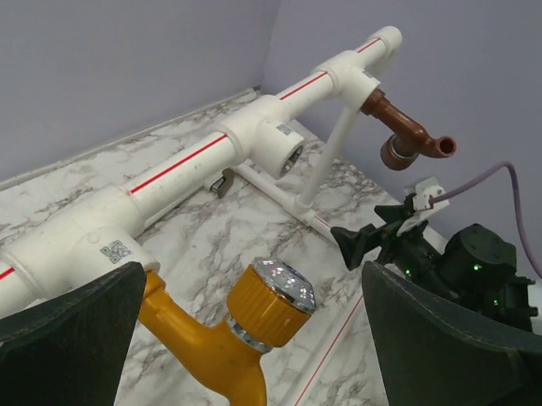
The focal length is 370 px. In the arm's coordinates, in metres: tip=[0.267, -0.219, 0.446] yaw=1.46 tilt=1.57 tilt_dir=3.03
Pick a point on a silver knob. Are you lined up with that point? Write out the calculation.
Silver knob: pixel (283, 280)
Going straight down, the gripper lands at: (242, 297)
Gap right in the picture ≈ 0.016 m
Gap up in the picture ≈ 0.006 m
Picture right, in the arm's axes = (cos(yaw), sin(yaw)) = (cos(1.46), sin(1.46)) = (0.111, 0.994)
Picture up, in the arm's axes = (-sin(yaw), cos(yaw)) = (-0.994, 0.111)
Move = gap right × picture right + gap up × picture up = 0.016 × (0.111, 0.994) + 0.006 × (-0.994, 0.111) = (-0.004, 0.017) m
New position = tip + move = (0.267, -0.219) + (-0.004, 0.017) = (0.263, -0.202) m
Length of the move = √((-0.004)² + 0.017²) = 0.017 m
Lined up (within 0.02 m)? 0.017 < 0.02, so yes
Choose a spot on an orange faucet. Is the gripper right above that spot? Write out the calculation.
Orange faucet: pixel (220, 356)
Going straight down, the gripper lands at: (242, 297)
Gap right in the picture ≈ -0.005 m
Gap up in the picture ≈ -0.018 m
Picture right, in the arm's axes = (cos(yaw), sin(yaw)) = (cos(1.46), sin(1.46)) = (0.111, 0.994)
Picture up, in the arm's axes = (-sin(yaw), cos(yaw)) = (-0.994, 0.111)
Move = gap right × picture right + gap up × picture up = -0.005 × (0.111, 0.994) + (-0.018) × (-0.994, 0.111) = (0.017, -0.007) m
New position = tip + move = (0.267, -0.219) + (0.017, -0.007) = (0.284, -0.226) m
Length of the move = √(0.017² + (-0.007)²) = 0.018 m
Lined up (within 0.02 m)? 0.018 < 0.02, so yes
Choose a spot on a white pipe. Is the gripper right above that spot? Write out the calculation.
White pipe: pixel (182, 163)
Going straight down, the gripper lands at: (242, 297)
Gap right in the picture ≈ -0.040 m
Gap up in the picture ≈ 0.095 m
Picture right, in the arm's axes = (cos(yaw), sin(yaw)) = (cos(1.46), sin(1.46)) = (0.111, 0.994)
Picture up, in the arm's axes = (-sin(yaw), cos(yaw)) = (-0.994, 0.111)
Move = gap right × picture right + gap up × picture up = -0.040 × (0.111, 0.994) + 0.095 × (-0.994, 0.111) = (-0.099, -0.029) m
New position = tip + move = (0.267, -0.219) + (-0.099, -0.029) = (0.168, -0.248) m
Length of the move = √((-0.099)² + (-0.029)²) = 0.103 m
Lined up (within 0.02 m)? 0.103 ≥ 0.02, so no
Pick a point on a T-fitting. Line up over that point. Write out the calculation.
T-fitting: pixel (70, 253)
Going straight down, the gripper lands at: (242, 297)
Gap right in the picture ≈ -0.082 m
Gap up in the picture ≈ 0.020 m
Picture right, in the arm's axes = (cos(yaw), sin(yaw)) = (cos(1.46), sin(1.46)) = (0.111, 0.994)
Picture up, in the arm's axes = (-sin(yaw), cos(yaw)) = (-0.994, 0.111)
Move = gap right × picture right + gap up × picture up = -0.082 × (0.111, 0.994) + 0.020 × (-0.994, 0.111) = (-0.029, -0.079) m
New position = tip + move = (0.267, -0.219) + (-0.029, -0.079) = (0.238, -0.298) m
Length of the move = √((-0.029)² + (-0.079)²) = 0.084 m
Lined up already (within 0.02 m)? 0.084 ≥ 0.02, so no
